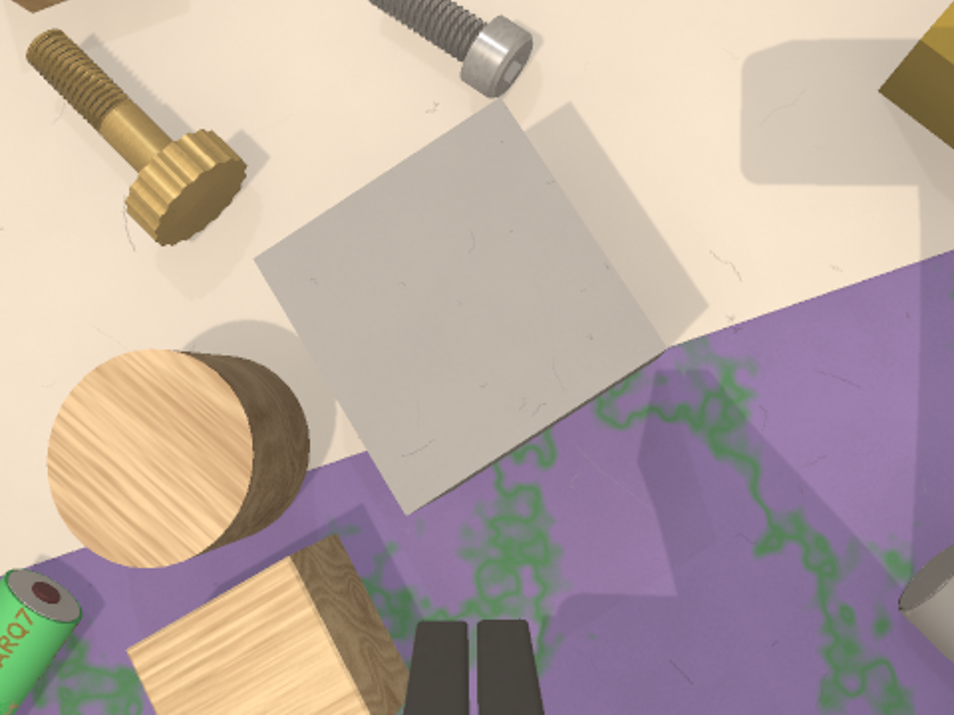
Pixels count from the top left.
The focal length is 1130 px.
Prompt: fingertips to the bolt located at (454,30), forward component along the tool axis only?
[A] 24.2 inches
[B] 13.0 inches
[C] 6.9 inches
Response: C

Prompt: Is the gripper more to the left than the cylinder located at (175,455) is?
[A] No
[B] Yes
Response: A

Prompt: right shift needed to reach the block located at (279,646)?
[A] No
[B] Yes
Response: A

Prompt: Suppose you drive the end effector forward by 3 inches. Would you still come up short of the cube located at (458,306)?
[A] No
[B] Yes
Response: B

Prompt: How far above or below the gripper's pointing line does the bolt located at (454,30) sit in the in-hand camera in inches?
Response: 0.4 inches up

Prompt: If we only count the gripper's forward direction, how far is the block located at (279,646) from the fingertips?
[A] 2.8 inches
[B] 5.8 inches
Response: A

